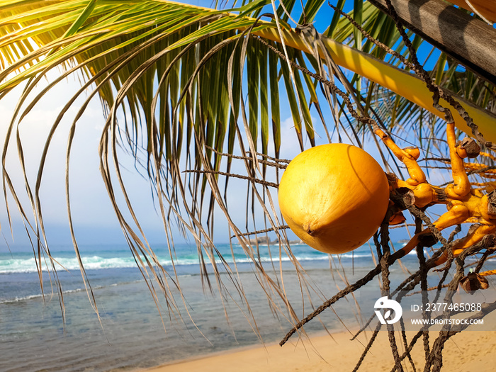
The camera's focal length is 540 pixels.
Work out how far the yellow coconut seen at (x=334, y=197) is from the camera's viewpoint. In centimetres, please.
About 82 centimetres
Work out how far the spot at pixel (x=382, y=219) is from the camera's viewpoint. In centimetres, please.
About 87 centimetres
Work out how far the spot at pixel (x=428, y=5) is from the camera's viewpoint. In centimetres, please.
About 111 centimetres
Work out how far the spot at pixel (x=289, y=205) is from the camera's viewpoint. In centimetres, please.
About 86 centimetres
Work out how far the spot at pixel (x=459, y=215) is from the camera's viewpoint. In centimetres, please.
About 90 centimetres
